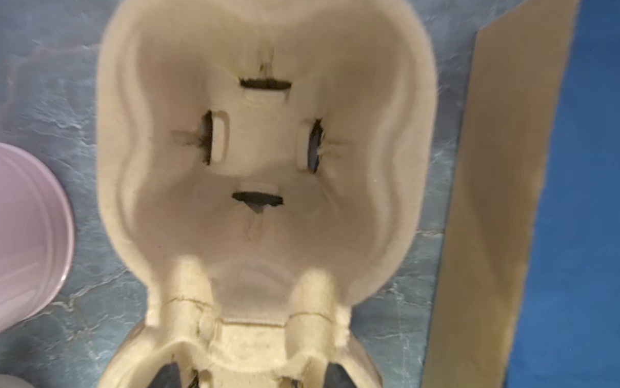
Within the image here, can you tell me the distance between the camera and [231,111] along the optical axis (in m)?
0.151

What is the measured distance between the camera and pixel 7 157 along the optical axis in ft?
0.464

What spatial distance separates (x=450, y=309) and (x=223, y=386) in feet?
0.345

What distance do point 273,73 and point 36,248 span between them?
128 millimetres

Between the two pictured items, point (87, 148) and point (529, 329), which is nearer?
point (529, 329)

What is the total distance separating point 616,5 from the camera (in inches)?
4.98

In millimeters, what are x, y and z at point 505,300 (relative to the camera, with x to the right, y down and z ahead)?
(63, 33, 129)

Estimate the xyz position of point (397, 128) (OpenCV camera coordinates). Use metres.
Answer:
(0.026, -0.020, 0.117)

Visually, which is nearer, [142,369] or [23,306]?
[142,369]

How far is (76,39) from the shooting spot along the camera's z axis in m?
0.157

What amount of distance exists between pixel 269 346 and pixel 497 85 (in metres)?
0.128

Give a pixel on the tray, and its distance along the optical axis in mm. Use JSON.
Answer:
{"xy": [264, 51], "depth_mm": 127}

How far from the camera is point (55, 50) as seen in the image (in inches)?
6.13

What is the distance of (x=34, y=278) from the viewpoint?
13.8cm

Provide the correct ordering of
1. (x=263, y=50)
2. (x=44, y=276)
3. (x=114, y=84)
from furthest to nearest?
(x=44, y=276) > (x=263, y=50) > (x=114, y=84)

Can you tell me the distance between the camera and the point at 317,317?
0.385 ft

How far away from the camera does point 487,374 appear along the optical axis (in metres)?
0.133

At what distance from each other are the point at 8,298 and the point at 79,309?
0.155 ft
